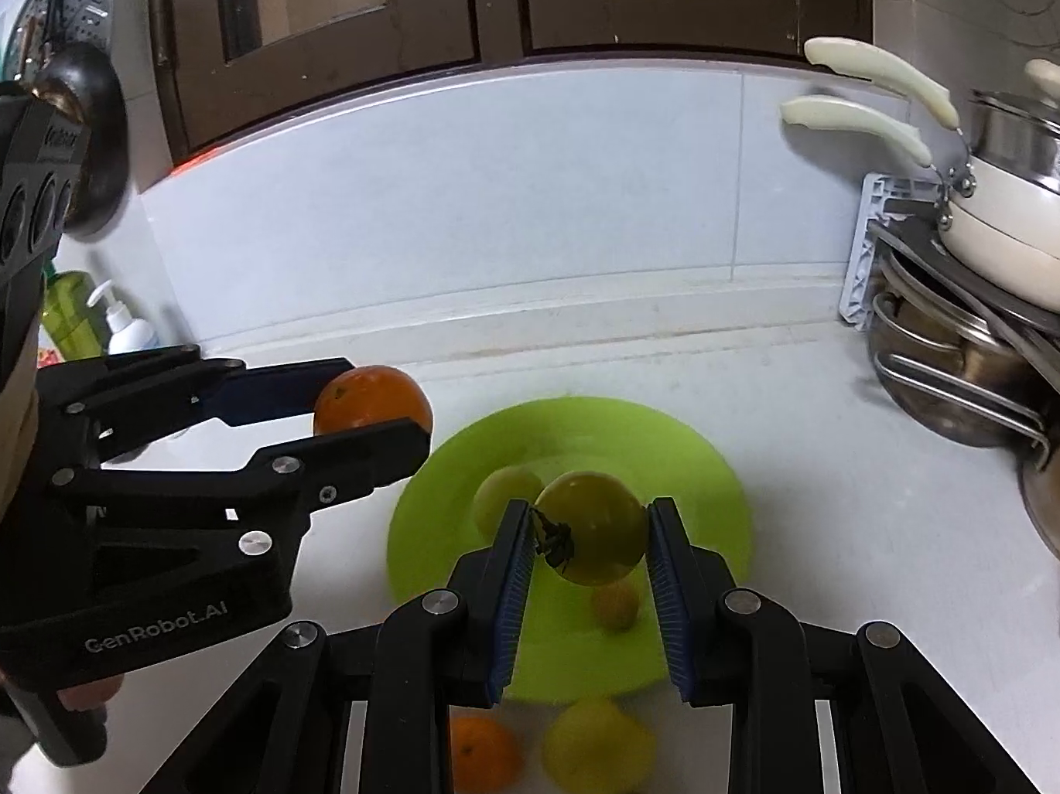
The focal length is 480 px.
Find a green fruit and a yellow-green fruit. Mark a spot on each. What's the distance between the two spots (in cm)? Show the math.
Green fruit: pixel (589, 523), depth ≈ 10.3 cm
Yellow-green fruit: pixel (614, 603), depth ≈ 22.4 cm
Offset across the image ≈ 8.2 cm
Depth offset = 22.4 - 10.3 = 12.1 cm
Distance = √(offset across the image² + depth offset²) = √(8.2² + 12.1²) = 14.6 cm
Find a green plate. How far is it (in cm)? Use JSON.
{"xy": [567, 659], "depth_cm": 21.4}
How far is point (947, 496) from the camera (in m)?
0.276
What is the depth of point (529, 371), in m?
0.423
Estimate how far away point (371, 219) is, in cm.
36.4
